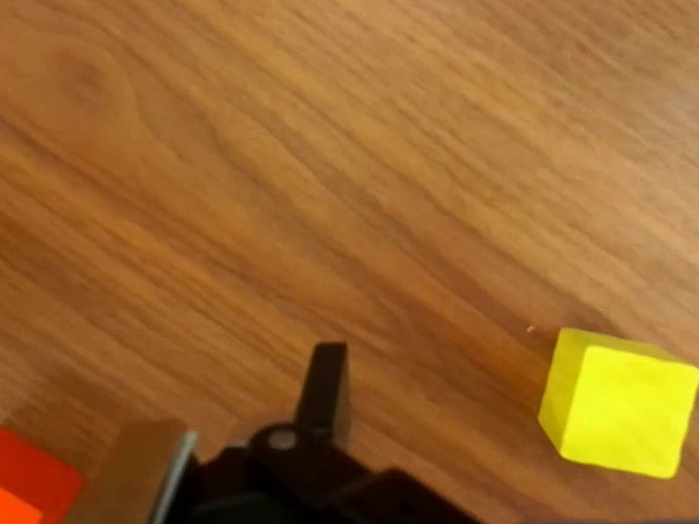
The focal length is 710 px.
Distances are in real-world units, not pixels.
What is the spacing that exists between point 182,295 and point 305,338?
4.1cm

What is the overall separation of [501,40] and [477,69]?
0.011 m

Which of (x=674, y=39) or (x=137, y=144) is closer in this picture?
(x=674, y=39)

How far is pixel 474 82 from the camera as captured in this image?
212mm

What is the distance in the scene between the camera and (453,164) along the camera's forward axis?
215 mm

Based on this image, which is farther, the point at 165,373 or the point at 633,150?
the point at 165,373

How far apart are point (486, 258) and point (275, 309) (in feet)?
0.223

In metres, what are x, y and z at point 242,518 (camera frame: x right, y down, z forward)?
(-0.017, 0.041, 0.113)

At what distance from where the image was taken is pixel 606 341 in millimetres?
196

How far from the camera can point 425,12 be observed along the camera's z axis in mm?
212

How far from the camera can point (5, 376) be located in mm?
237

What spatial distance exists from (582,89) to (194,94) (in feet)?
0.385

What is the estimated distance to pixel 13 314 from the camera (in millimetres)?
235

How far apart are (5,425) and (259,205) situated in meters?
0.109

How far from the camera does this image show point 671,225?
0.208m

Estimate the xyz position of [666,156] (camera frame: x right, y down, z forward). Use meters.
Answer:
(0.096, -0.032, 0.206)

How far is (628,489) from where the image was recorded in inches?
8.52

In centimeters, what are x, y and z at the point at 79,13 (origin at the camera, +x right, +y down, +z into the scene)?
(-8.0, -7.4, 22.6)

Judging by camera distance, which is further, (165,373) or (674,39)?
(165,373)

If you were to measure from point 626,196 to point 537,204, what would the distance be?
27 mm

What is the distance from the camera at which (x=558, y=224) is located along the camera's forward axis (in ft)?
0.697
